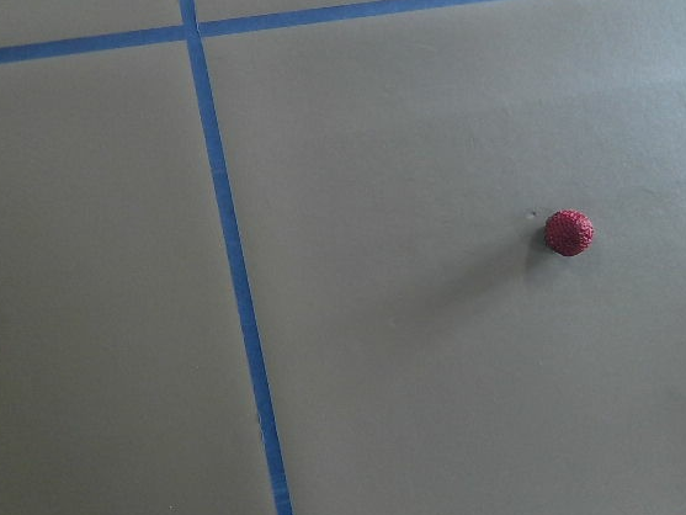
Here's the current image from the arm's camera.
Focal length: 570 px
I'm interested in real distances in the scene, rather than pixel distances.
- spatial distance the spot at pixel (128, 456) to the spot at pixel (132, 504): 29 mm
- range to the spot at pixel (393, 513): 373 mm
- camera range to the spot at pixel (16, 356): 340 mm
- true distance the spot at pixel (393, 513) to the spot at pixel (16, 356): 253 mm
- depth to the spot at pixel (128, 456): 348 mm
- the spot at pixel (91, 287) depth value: 349 mm
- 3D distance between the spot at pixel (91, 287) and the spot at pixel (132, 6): 180 mm
